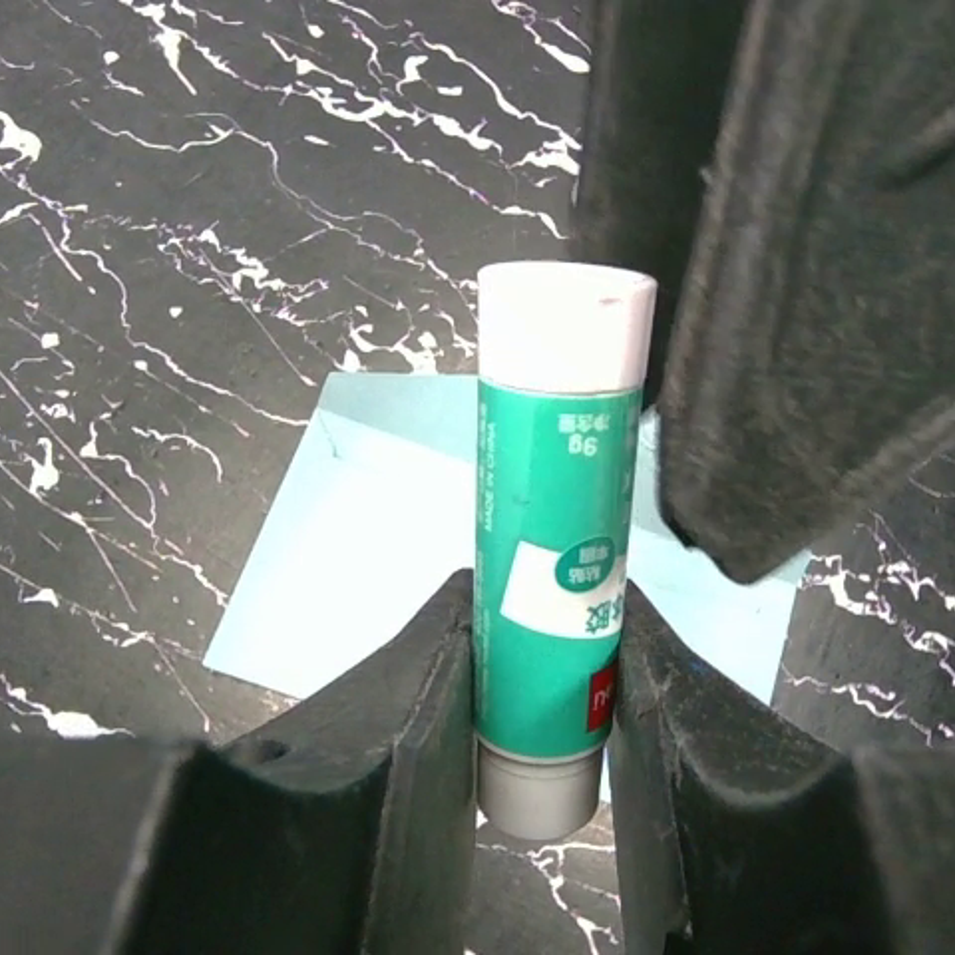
How much space is there between your fingertips and the white cap at <534, 794>, in inches?
Around 1.7 inches, I'd say.

From the wrist camera view, is the envelope on the gripper's left side?
yes

How far away along the pointing direction is the envelope from the gripper fingertips, in inches?
Estimated 4.8 inches.

For this image, determine the depth of the glue stick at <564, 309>. Report lengths in inches.
Approximately 3.5 inches.

